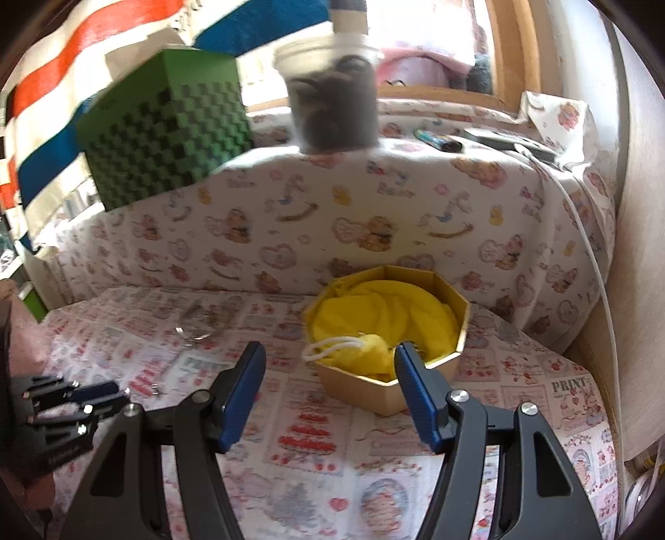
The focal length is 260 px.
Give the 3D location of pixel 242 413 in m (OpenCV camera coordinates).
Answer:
(-0.030, 0.046, 0.075)

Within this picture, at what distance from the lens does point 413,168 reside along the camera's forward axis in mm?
168

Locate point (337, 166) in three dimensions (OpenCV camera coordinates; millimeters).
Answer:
(5, -86, 180)

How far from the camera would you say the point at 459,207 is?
176mm

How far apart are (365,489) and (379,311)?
141mm

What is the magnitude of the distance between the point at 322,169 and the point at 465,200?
0.114m

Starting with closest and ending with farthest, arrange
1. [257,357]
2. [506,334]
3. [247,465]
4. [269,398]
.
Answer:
[257,357] < [247,465] < [269,398] < [506,334]

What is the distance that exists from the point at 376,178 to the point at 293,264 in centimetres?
11.7

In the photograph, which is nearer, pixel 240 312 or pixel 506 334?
pixel 506 334

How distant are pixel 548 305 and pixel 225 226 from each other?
0.371 m

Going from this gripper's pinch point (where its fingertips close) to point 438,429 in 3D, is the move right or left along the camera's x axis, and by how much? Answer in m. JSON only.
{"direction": "right", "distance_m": 0.031}

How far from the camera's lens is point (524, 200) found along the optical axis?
16.1 cm

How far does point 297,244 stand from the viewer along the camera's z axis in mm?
234

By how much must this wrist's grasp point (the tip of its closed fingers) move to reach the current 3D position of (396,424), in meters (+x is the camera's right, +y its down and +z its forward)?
(0.042, 0.060, 0.018)

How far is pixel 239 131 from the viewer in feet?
0.791

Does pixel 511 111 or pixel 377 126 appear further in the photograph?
pixel 511 111

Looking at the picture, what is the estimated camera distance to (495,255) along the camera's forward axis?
0.645 feet

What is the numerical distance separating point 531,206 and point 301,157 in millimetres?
201

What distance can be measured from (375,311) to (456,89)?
30.6 cm

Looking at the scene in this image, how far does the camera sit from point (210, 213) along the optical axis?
226 millimetres

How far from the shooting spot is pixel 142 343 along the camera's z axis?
22.7cm

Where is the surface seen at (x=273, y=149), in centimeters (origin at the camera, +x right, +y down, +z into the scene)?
(-5.9, -13.3, 23.1)

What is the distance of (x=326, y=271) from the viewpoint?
248 millimetres

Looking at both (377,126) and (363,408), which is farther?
(377,126)

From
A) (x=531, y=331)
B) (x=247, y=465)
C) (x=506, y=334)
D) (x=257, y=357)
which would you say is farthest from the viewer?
(x=531, y=331)

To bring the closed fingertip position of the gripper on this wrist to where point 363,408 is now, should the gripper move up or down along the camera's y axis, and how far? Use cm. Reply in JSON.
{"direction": "down", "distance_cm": 5.3}

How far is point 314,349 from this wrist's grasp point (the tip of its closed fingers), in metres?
0.031
